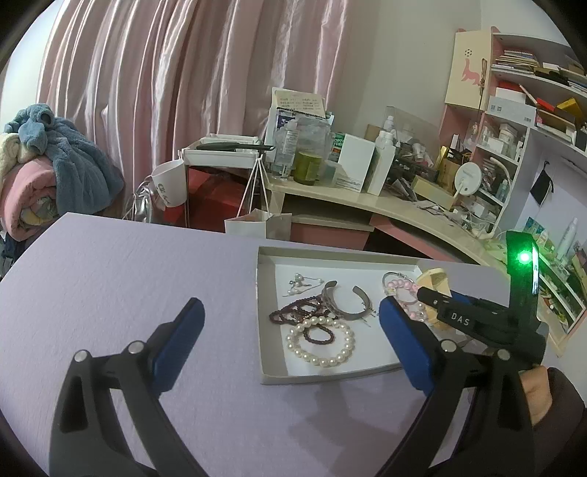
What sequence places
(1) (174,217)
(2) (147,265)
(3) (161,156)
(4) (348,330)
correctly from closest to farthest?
(4) (348,330) < (2) (147,265) < (1) (174,217) < (3) (161,156)

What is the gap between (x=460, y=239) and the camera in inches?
25.59

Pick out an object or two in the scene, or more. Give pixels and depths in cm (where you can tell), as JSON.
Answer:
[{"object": "silver cuff", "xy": [345, 298], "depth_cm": 29.7}, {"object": "shallow white tray", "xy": [265, 286], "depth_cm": 28.6}, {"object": "pearl bracelet", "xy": [320, 342]}]

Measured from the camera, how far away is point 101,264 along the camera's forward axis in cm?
24.0

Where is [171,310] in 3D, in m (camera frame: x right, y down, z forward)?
(-0.139, 0.081, 0.223)

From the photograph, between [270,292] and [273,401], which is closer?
[273,401]

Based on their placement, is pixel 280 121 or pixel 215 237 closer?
pixel 215 237

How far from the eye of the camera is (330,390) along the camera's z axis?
0.597ft

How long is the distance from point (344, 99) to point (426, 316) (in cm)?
96.1

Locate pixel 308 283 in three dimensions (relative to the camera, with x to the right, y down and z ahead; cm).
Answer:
(2.2, 6.0, 30.9)

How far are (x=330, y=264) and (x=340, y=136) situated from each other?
1.766 feet

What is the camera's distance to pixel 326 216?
29.38 inches

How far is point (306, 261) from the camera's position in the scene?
337 mm

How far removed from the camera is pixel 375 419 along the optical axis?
15.6 cm

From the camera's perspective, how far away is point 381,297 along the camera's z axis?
1.019 feet

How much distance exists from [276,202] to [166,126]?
59.8 centimetres

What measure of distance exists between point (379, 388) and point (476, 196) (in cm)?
108.8

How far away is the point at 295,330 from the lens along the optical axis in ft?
0.768
